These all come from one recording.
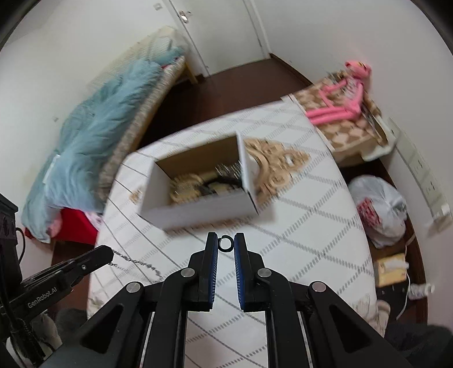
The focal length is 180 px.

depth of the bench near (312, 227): 0.223 m.
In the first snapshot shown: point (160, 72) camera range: 1.124 m.
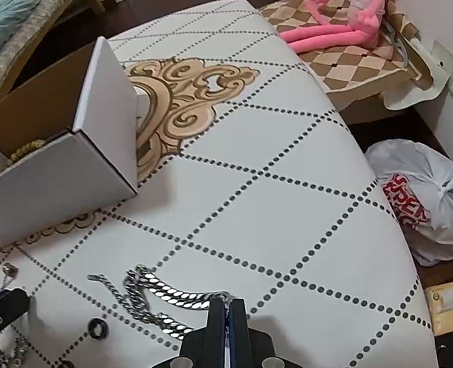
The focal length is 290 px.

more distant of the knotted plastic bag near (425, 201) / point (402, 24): Point (402, 24).
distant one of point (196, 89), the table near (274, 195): Point (196, 89).
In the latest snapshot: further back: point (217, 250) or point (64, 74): Point (64, 74).
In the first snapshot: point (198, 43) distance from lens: 1.700 m.
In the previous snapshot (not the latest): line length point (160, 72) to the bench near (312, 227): 1.452 m.
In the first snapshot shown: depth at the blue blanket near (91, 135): 0.544 m.
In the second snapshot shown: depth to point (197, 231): 0.167 m.
